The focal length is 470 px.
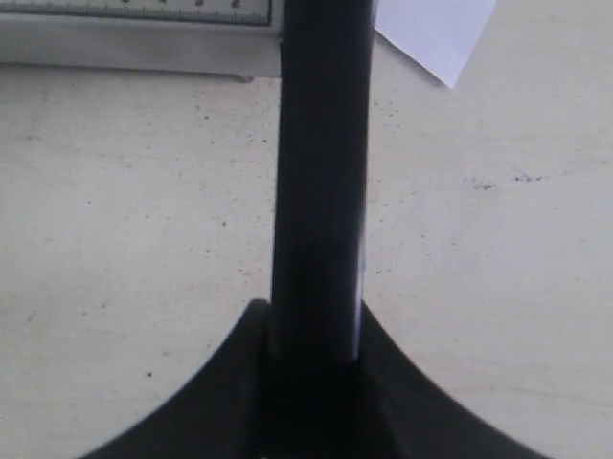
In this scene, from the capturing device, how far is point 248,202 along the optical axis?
161 millimetres

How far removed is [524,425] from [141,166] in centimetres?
15.5

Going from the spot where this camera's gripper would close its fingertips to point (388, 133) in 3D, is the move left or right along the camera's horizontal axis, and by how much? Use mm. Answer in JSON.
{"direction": "right", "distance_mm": 30}

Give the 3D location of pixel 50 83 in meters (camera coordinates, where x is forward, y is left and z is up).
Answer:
(0.164, 0.088, 0.044)

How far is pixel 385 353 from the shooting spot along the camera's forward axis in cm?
9.0

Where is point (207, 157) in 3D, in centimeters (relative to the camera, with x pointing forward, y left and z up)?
(16.2, 3.4, 1.8)

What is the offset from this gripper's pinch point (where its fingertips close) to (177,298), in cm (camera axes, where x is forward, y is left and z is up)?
(3.8, 4.2, 0.2)

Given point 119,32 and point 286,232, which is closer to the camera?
point 286,232

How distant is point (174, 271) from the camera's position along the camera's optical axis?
15.9 centimetres

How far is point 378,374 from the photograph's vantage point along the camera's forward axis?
0.272 feet

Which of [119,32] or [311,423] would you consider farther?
[119,32]

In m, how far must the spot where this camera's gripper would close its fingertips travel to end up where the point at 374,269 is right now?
0.05

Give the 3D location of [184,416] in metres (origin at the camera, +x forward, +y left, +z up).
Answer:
(0.070, 0.018, -0.030)

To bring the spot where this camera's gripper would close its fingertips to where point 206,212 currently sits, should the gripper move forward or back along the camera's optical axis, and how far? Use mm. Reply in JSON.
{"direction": "forward", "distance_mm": 40}

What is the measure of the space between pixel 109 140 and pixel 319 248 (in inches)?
4.17

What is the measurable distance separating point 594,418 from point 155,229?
0.524ft

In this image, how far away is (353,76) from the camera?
8.9 cm

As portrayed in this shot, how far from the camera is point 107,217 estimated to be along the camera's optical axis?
16.0 centimetres

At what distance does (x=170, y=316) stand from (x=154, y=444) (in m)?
0.10

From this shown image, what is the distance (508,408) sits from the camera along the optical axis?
6.22 inches

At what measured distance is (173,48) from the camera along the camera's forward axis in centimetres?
16.0

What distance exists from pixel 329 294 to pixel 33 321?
119mm

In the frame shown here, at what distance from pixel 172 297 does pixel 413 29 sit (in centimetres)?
12.4

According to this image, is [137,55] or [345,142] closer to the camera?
[345,142]

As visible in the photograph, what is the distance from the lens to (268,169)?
162 mm
